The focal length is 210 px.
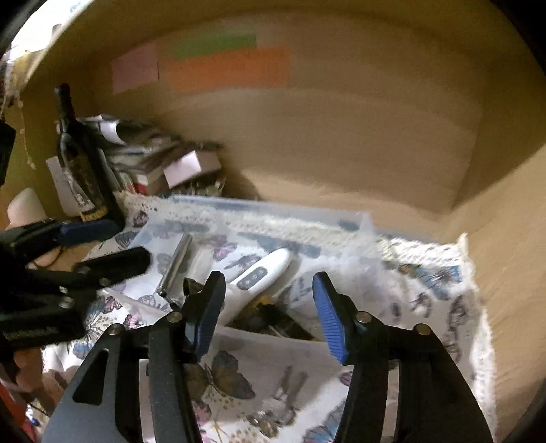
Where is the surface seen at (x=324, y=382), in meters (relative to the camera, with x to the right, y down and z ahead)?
(0.052, 0.146, 0.153)

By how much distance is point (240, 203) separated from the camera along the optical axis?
0.806 feet

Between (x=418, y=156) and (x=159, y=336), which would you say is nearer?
(x=159, y=336)

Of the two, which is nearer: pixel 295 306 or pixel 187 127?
pixel 295 306

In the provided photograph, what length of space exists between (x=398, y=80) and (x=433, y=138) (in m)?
0.100

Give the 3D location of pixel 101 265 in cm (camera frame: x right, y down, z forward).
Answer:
(-8.9, 2.1, 8.5)

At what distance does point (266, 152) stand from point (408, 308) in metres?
0.307

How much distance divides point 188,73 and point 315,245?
1.128 feet

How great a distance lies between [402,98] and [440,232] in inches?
9.91

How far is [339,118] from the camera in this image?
0.852 feet

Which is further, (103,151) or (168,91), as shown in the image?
(168,91)

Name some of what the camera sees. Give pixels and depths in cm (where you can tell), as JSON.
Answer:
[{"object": "wine bottle", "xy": [83, 170]}, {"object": "metal cylinder", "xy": [175, 263], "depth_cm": 25.5}]

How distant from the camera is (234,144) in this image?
0.331 m

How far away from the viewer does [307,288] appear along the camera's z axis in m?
0.237

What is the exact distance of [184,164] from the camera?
294 mm

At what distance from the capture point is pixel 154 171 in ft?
0.970

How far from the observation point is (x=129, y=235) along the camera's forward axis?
0.941ft

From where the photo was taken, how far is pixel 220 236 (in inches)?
12.02
